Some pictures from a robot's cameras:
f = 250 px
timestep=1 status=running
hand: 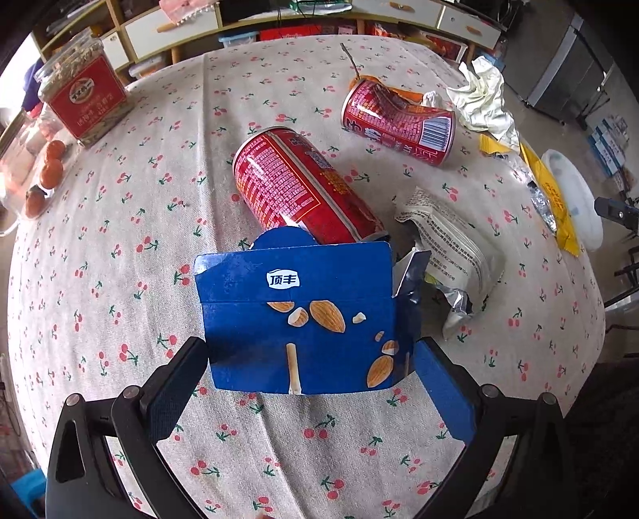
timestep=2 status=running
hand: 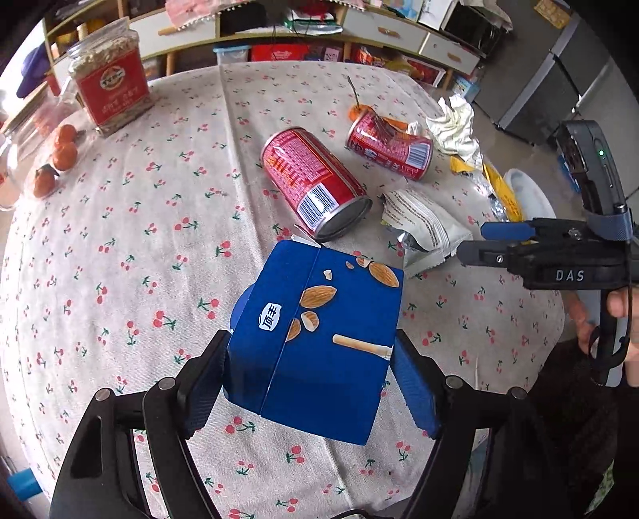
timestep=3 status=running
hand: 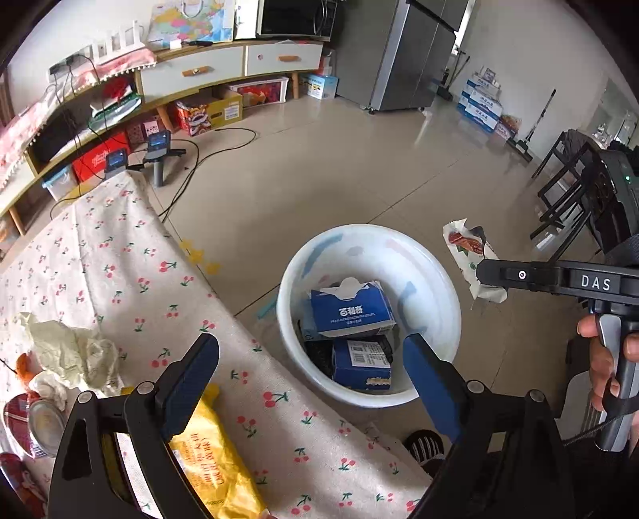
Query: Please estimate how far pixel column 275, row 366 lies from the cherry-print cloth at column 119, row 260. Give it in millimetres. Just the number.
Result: 184
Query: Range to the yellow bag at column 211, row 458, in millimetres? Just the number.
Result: 109
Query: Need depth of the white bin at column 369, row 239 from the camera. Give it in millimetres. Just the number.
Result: 265
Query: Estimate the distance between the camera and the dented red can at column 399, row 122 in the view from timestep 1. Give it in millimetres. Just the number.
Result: 140
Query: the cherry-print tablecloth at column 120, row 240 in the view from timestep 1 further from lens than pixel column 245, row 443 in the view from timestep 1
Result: yes
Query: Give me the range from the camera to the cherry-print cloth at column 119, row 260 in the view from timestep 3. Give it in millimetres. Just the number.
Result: 189
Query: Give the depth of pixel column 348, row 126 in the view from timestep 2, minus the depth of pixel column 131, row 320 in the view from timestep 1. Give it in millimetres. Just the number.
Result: 130
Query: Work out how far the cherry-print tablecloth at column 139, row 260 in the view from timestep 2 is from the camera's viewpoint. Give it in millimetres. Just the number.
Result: 156
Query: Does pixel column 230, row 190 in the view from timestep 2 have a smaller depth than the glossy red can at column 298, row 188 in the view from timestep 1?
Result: no
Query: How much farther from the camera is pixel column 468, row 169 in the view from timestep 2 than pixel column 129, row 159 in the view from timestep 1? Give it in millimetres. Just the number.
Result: 79
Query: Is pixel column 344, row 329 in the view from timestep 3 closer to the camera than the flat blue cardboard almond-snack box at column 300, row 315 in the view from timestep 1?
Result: no
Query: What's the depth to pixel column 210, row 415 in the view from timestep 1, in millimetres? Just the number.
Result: 112
